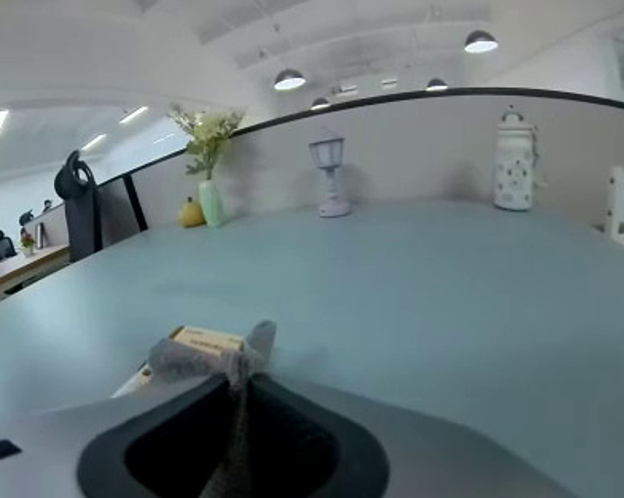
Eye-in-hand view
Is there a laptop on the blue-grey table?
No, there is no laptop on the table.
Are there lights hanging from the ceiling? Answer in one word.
Yes
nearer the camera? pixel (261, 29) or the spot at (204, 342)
The spot at (204, 342), it seems.
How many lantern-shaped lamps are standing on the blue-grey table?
Just one
